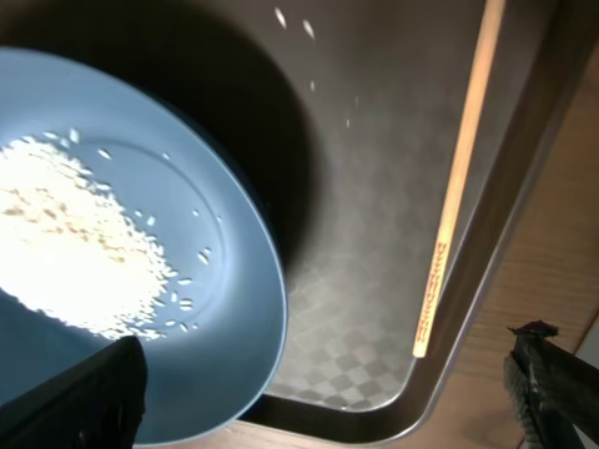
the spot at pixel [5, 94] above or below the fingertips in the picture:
above
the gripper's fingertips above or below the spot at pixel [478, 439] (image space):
above
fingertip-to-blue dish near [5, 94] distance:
17.8 centimetres
